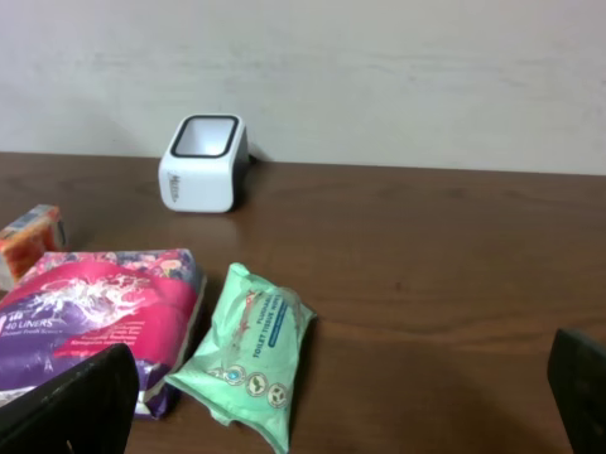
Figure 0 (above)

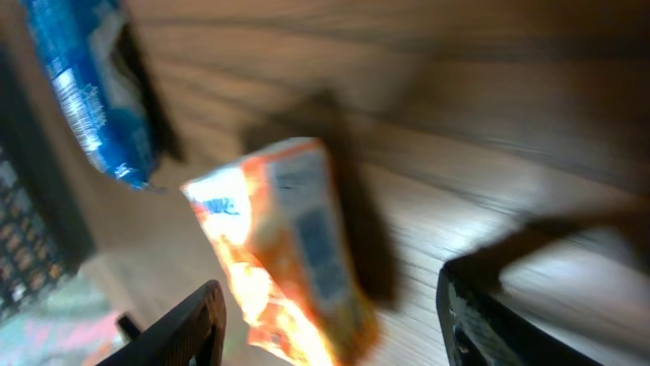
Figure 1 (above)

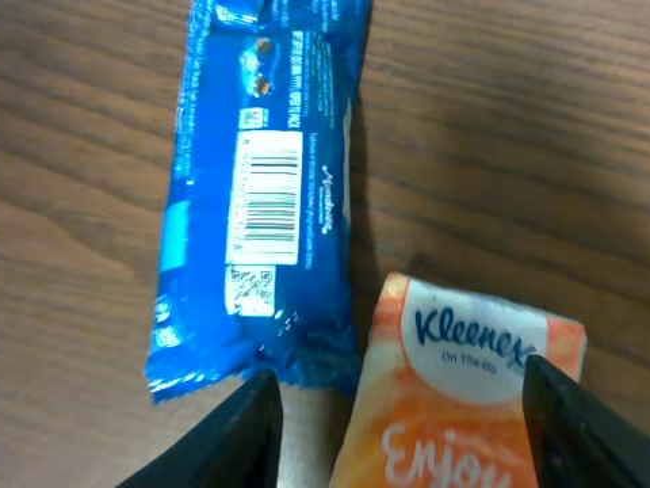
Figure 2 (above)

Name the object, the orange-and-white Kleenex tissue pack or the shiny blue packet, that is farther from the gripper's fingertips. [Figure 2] The shiny blue packet
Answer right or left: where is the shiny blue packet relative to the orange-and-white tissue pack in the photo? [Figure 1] Left
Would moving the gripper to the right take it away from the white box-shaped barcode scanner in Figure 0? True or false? True
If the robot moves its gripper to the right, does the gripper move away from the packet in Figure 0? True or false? True
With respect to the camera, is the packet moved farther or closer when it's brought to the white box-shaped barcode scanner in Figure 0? Farther
